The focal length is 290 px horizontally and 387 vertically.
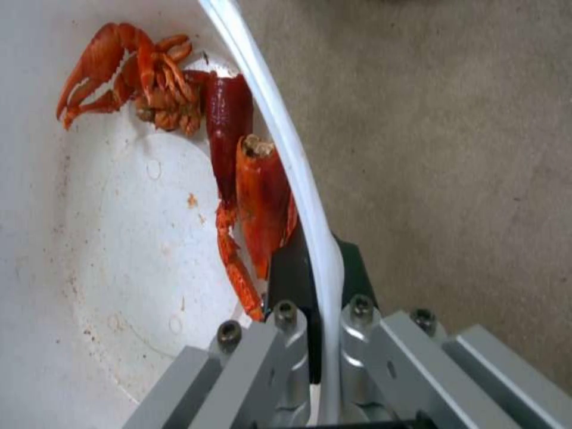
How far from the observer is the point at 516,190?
597 mm

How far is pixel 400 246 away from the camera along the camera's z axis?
2.287ft

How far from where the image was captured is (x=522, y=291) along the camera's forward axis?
613mm

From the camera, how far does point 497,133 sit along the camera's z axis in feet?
1.971

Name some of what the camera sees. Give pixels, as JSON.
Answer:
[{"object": "container", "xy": [286, 143]}]

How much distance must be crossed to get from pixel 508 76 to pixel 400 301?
1.397 feet

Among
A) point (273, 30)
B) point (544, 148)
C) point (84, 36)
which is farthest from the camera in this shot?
point (273, 30)

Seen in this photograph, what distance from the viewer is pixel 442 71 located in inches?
24.69

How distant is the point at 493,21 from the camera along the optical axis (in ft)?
1.911

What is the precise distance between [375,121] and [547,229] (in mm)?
383

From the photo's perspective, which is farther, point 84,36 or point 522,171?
point 522,171

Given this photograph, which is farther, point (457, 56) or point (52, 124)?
point (457, 56)

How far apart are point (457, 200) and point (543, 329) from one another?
0.263 meters

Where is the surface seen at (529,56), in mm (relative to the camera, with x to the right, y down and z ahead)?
(479, -237, 569)

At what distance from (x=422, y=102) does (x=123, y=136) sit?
0.632 m

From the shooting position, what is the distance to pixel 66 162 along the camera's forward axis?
194 mm

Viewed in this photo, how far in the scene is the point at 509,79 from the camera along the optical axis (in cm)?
58.5

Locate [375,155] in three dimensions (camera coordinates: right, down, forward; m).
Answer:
(0.214, -0.108, 0.698)
